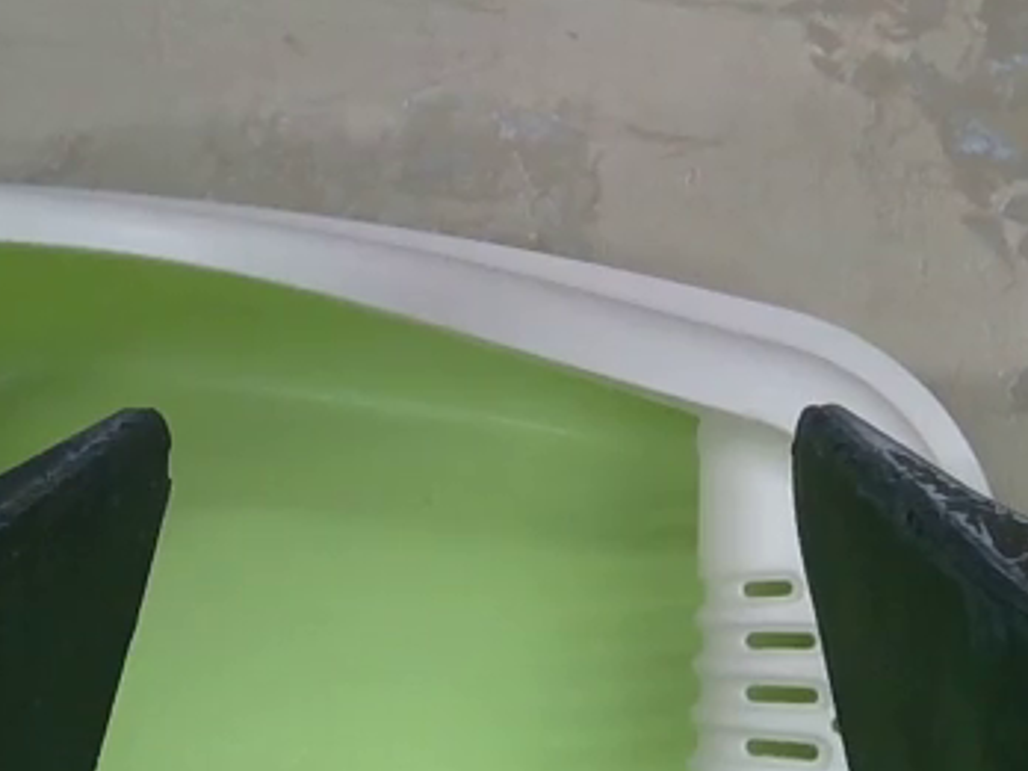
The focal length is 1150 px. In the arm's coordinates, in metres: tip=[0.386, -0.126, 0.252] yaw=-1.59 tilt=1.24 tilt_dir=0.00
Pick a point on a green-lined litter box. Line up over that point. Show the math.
Green-lined litter box: at (477, 660)
Going straight down, the gripper lands at: (531, 613)
Error right in the image ≈ -0.017 m
Error up in the image ≈ -0.013 m
Image right, in the arm's axes = (cos(yaw), sin(yaw)) = (cos(-1.59), sin(-1.59)) = (-0.019, -1.000)
Image up, in the arm's axes = (-sin(yaw), cos(yaw)) = (1.000, -0.019)
Move = error right × image right + error up × image up = -0.017 × (-0.019, -1.000) + (-0.013) × (1.000, -0.019) = (-0.013, 0.017) m
Target = tip + move = (0.386, -0.126) + (-0.013, 0.017) = (0.373, -0.109) m
Distance to move = √((-0.013)² + 0.017²) = 0.021 m
Lined up before moving (within 0.02 m)? 0.021 ≥ 0.02, so no
